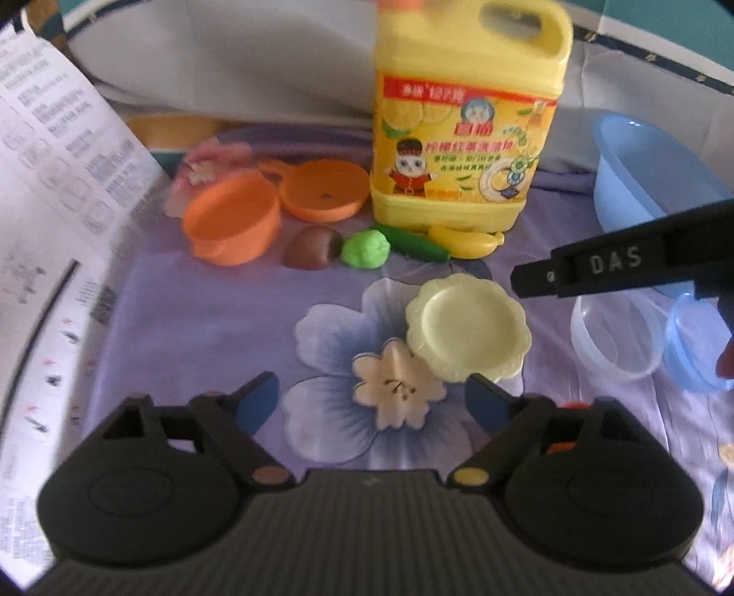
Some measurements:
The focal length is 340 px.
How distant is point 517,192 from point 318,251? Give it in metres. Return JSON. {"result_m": 0.185}
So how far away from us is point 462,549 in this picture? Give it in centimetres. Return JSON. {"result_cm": 4.1}
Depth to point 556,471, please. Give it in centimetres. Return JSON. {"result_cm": 5.5}
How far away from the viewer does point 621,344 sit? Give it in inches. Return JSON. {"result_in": 9.4}
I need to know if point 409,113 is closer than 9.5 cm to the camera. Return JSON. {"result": false}
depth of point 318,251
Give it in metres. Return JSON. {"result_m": 0.281}
